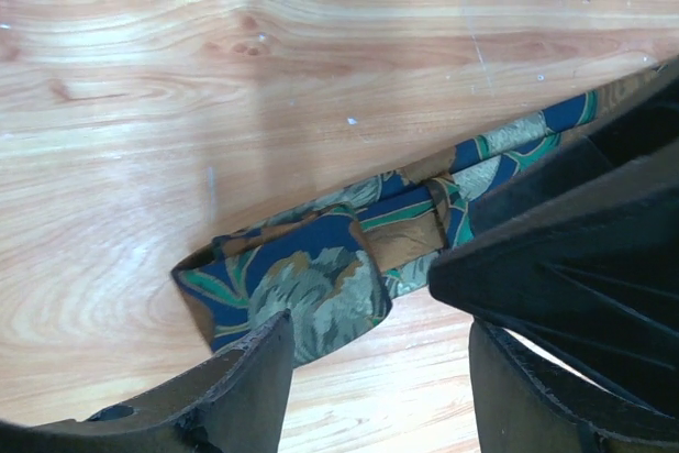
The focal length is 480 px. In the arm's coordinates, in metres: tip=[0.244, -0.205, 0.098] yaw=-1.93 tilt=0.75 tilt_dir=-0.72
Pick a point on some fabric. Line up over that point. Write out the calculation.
Fabric: at (341, 253)
Going straight down, the gripper lands at: (352, 295)
Offset right in the image ≈ -0.004 m
Offset up in the image ≈ 0.017 m
Image right, in the arm's axes = (cos(yaw), sin(yaw)) = (cos(-1.93), sin(-1.93)) = (-0.352, -0.936)
Image up, in the arm's axes = (-sin(yaw), cos(yaw)) = (0.936, -0.352)
Move = offset right × image right + offset up × image up = -0.004 × (-0.352, -0.936) + 0.017 × (0.936, -0.352) = (0.017, -0.002) m
New position = tip + move = (0.244, -0.205) + (0.017, -0.002) = (0.261, -0.207) m
Length of the move = √(0.017² + (-0.002)²) = 0.017 m
Lined up already (within 0.02 m)? 0.017 < 0.02, so yes
